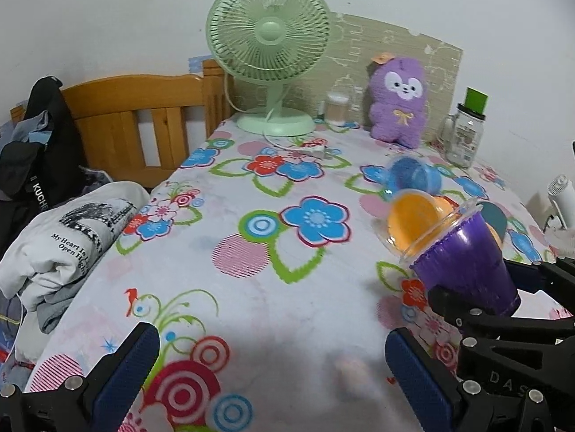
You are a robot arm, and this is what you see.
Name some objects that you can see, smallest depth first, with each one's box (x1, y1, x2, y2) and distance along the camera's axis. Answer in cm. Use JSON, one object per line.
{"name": "orange cup", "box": [383, 190, 445, 252], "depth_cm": 26.8}
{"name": "blue cup", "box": [381, 156, 442, 200], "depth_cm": 33.8}
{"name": "clear bottle", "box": [443, 88, 487, 169], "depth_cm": 44.7}
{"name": "purple plush toy", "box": [369, 57, 426, 148], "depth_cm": 47.1}
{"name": "wooden chair", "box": [63, 59, 232, 188], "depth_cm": 63.3}

